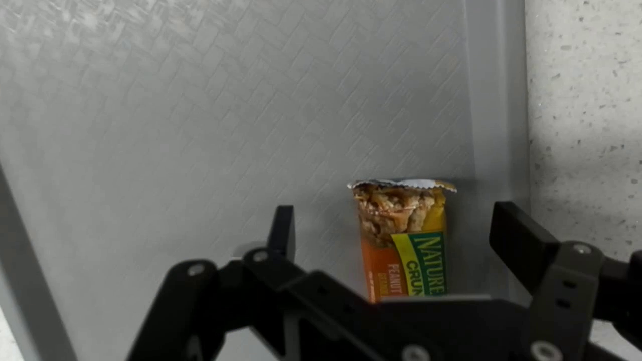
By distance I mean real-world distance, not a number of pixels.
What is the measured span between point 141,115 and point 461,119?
17.0 cm

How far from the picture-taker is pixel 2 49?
19.5cm

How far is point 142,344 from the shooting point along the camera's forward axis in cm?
7.9

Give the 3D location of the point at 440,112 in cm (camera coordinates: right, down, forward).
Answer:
(5.9, -3.2, 18.6)

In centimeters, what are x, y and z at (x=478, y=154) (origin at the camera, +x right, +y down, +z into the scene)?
(8.0, -1.1, 18.9)

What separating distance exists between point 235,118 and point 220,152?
0.021 meters

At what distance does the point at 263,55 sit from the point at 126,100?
7.9cm

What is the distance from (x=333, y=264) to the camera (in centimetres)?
21.3

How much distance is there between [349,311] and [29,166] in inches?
8.71

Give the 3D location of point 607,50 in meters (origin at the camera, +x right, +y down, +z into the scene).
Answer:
(0.135, -0.060, 0.175)

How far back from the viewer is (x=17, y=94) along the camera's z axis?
7.91 inches

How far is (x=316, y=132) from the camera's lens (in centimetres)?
19.4

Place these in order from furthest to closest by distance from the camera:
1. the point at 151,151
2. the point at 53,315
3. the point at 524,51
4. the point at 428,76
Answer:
the point at 53,315, the point at 151,151, the point at 428,76, the point at 524,51

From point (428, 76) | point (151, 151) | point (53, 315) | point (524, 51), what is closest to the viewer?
point (524, 51)

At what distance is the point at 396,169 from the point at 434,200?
1.14 inches

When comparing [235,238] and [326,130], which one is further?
[235,238]

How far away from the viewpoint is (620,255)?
20.0 centimetres

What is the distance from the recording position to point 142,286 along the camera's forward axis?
0.747 feet

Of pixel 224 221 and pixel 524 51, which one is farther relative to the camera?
pixel 224 221

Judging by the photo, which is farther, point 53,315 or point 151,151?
point 53,315

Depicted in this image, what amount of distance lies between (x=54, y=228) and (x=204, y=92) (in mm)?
129

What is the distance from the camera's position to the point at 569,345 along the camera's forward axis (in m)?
0.070

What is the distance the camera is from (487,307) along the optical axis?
91mm
